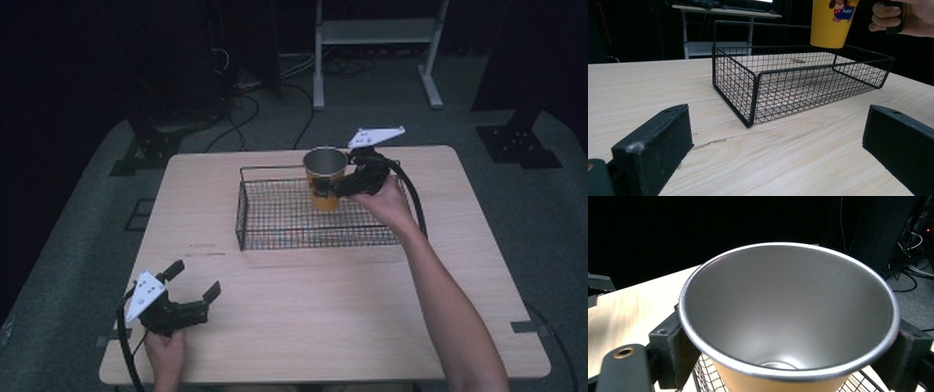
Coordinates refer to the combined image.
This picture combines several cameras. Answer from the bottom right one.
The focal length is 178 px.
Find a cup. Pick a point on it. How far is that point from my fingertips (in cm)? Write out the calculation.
Where the fingertips would meet: pixel (775, 304), depth ≈ 11.2 cm
Cup: pixel (788, 314), depth ≈ 12.0 cm
Forward = object depth − fingertip depth = 12.0 − 11.2 = 0.8 cm
Right of the fingertips ≈ 1.0 cm
Down from the fingertips ≈ 0.8 cm
Total distance = √(forward² + right² + down²) = √(0.8² + 1.0² + 0.8²) = 1.5 cm
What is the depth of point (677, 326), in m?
0.064
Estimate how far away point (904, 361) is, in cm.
6.2
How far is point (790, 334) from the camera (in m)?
0.125
